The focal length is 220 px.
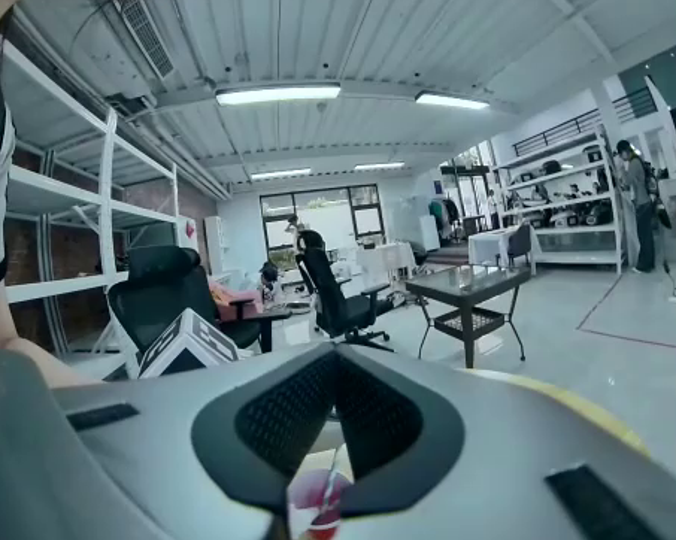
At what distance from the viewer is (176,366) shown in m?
0.123

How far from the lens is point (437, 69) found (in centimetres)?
174.4

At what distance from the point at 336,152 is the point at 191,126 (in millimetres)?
2303

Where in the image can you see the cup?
(317, 498)

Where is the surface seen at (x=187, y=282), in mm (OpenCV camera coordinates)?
(-694, 79, 945)

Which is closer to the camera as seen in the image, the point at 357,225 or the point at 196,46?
the point at 196,46

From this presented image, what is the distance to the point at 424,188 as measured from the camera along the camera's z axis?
14.273 ft

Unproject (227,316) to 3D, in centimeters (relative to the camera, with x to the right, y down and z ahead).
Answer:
(-87.9, 39.7, 172.8)

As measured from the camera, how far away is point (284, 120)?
8.029ft

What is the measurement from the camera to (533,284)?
2.296 metres

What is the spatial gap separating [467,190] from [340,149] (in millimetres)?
2771

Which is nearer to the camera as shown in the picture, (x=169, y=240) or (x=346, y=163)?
(x=169, y=240)

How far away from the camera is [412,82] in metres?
1.983

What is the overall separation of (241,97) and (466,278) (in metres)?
2.197

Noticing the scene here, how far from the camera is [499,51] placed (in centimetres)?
136.1

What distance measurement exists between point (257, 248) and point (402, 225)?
2.829 meters

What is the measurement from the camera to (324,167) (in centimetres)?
386.2

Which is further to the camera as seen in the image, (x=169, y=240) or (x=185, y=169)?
(x=185, y=169)
